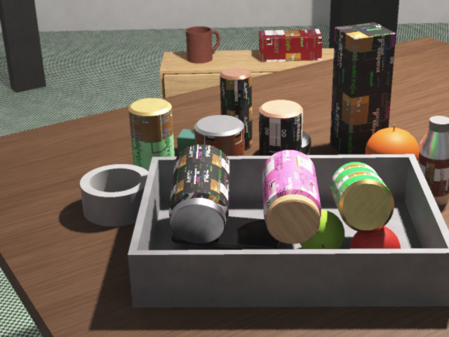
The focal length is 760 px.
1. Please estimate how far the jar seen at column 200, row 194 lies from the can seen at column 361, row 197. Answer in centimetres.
20 cm
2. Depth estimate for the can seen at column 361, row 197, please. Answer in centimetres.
91 cm
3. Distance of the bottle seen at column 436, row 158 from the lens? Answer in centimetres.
109 cm
